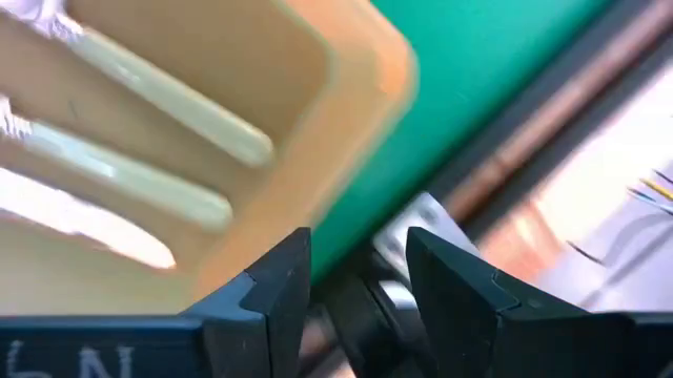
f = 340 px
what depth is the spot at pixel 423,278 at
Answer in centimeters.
9.3cm
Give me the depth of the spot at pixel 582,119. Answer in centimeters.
24.6cm
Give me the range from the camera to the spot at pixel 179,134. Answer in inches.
7.0in
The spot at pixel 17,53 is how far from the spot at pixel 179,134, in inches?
2.8in
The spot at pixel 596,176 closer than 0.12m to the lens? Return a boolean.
False
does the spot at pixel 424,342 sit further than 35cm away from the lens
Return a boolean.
False
